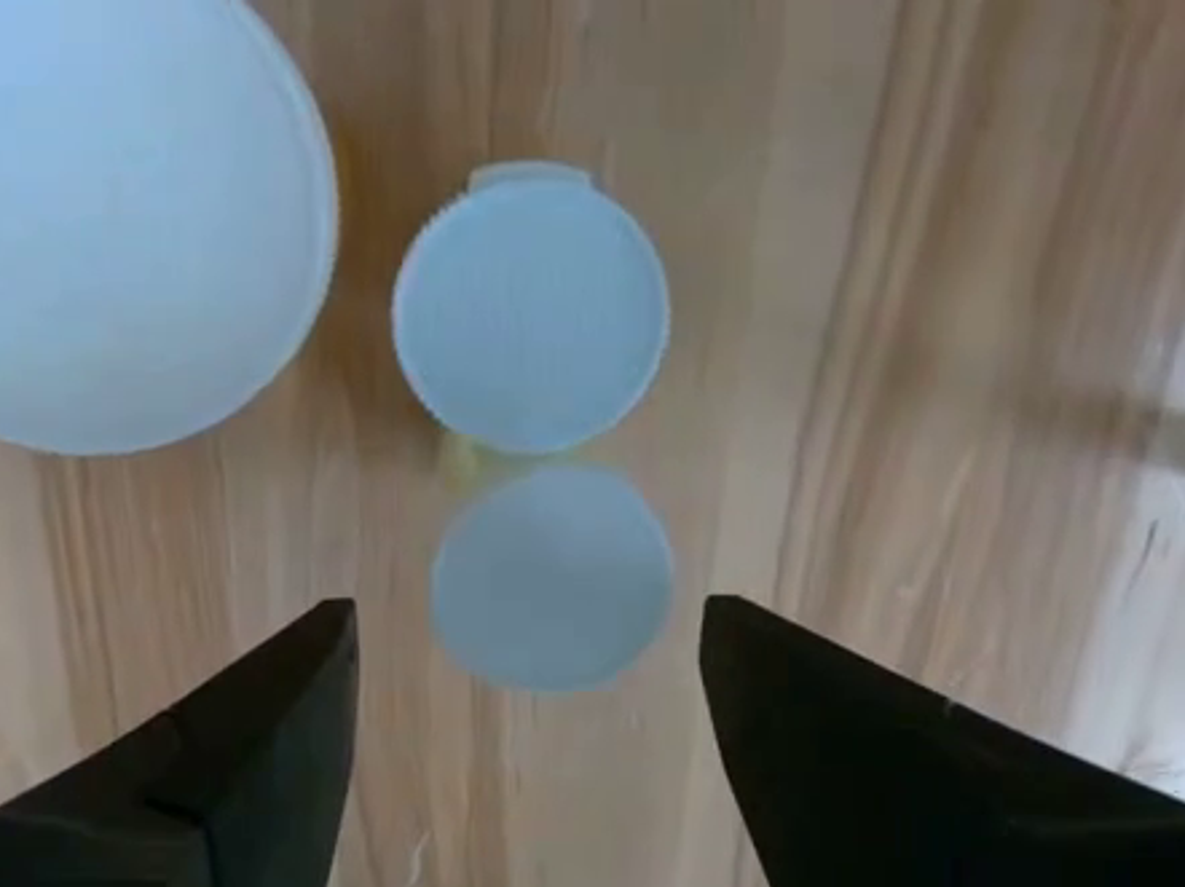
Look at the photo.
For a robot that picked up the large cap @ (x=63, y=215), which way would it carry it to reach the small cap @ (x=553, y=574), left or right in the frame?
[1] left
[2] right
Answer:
2
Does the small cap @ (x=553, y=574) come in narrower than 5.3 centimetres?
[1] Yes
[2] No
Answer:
1
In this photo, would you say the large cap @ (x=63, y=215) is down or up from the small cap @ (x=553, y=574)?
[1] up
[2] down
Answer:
1
